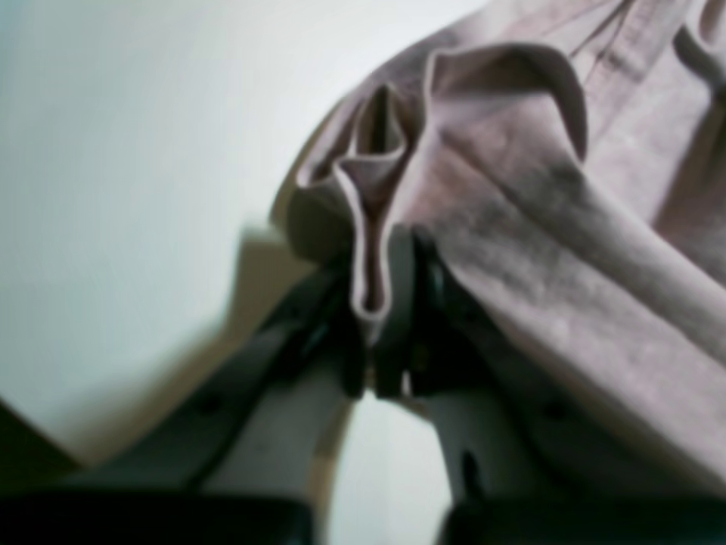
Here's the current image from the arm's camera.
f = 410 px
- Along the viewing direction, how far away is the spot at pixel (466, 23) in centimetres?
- ~12.8 cm.
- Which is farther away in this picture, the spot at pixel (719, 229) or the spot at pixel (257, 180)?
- The spot at pixel (719, 229).
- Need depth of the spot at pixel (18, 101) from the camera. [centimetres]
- ~10.1 cm.
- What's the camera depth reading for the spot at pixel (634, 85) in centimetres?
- ~14.4 cm.
